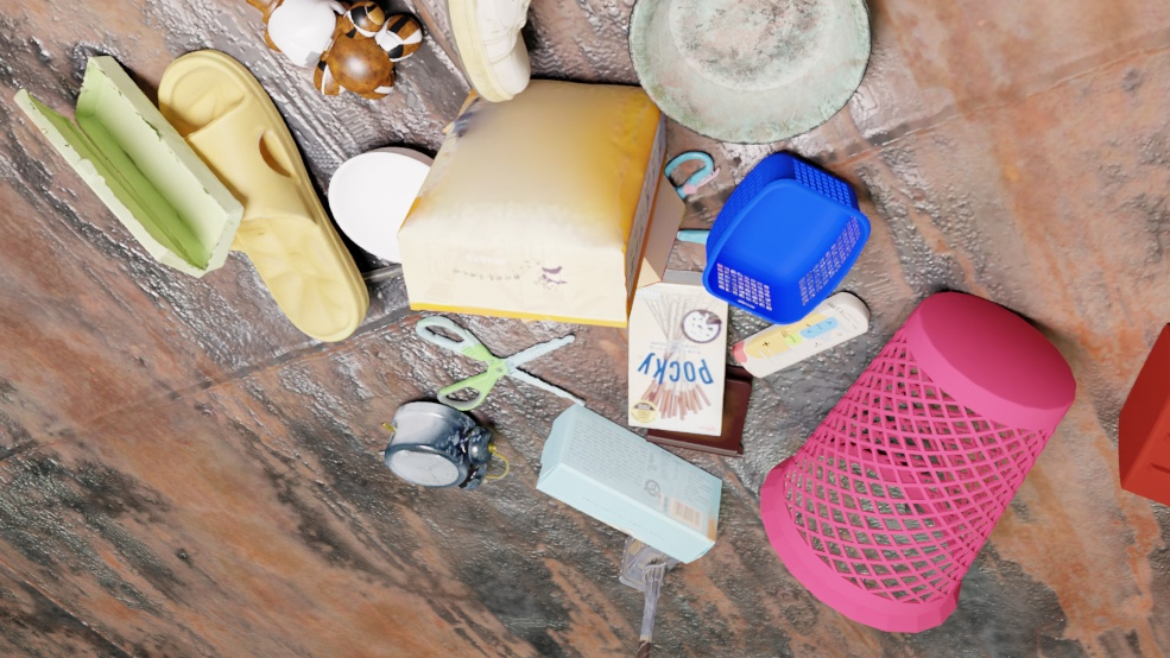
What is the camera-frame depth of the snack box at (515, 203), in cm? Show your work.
Edges: (403, 221), (649, 221)
Actual size across the line of sight: about 16.6 cm
Size in pixels = 649 - 403 = 246 px
Focal length: about 1090 px
Distance from the camera = focal length * actual size / size in pixels = 1090 * 16.6 / 246 = 73.6 cm
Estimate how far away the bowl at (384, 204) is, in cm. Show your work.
Edges: (414, 149), (380, 259)
Actual size across the line of sight: about 9.2 cm
Size in pixels = sqrt((414 - 380)^2 + (259 - 149)^2) = 115 px
Distance from the camera = focal length * actual size / size in pixels = 1090 * 9.2 / 115 = 87.2 cm
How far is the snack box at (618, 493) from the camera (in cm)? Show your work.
Edges: (545, 440), (717, 527)
Actual size across the line of sight: about 18.0 cm
Size in pixels = sqrt((717 - 545)^2 + (527 - 440)^2) = 193 px
Distance from the camera = focal length * actual size / size in pixels = 1090 * 18.0 / 193 = 101.7 cm
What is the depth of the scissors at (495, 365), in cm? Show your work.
Edges: (416, 324), (582, 403)
Actual size across the line of sight: about 16.8 cm
Size in pixels = sqrt((582 - 416)^2 + (403 - 324)^2) = 184 px
Distance from the camera = focal length * actual size / size in pixels = 1090 * 16.8 / 184 = 99.5 cm
